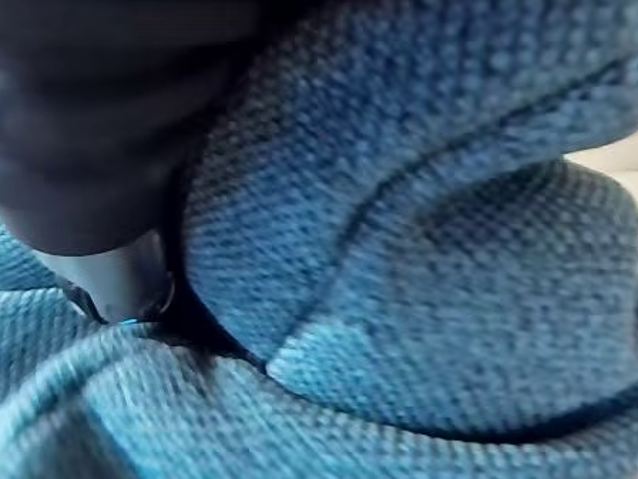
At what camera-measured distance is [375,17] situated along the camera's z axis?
62 millimetres

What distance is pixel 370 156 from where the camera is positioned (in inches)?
2.70

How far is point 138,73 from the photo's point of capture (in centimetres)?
6.1

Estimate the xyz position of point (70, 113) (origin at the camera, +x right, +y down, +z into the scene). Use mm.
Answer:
(-35, -18, 59)

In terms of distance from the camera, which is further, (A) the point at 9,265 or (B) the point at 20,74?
(A) the point at 9,265

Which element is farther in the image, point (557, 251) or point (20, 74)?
point (557, 251)

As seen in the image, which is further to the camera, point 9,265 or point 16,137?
point 9,265

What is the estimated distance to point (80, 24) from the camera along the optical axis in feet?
0.168

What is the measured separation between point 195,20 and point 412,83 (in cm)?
3.3

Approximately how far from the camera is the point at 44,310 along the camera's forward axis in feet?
0.291

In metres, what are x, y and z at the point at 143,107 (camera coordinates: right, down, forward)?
(-0.027, -0.020, 0.065)

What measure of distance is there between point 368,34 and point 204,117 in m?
0.031

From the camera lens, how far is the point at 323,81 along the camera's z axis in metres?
0.068

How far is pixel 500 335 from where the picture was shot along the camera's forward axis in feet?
0.246

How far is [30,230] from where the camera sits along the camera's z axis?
0.237 feet

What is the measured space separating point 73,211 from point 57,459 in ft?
0.154

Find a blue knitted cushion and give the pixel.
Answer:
(460, 217)
